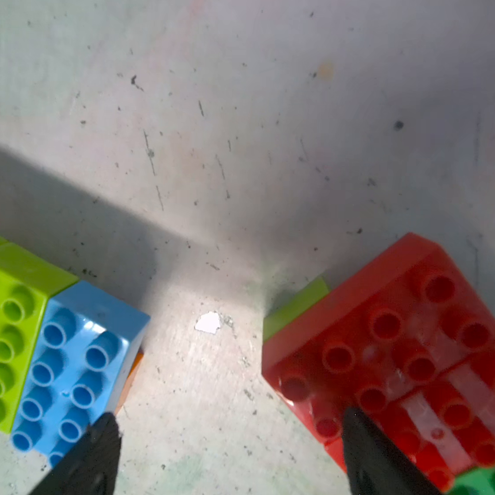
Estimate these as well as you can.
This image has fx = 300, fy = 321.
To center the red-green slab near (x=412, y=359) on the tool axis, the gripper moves 0.06 m to the right and 0.02 m up.
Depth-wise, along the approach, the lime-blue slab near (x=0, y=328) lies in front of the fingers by 0.02 m.
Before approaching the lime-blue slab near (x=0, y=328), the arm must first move 0.08 m to the left and 0.02 m up.
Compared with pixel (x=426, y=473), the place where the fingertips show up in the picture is higher.
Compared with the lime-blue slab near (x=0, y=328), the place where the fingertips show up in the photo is lower.
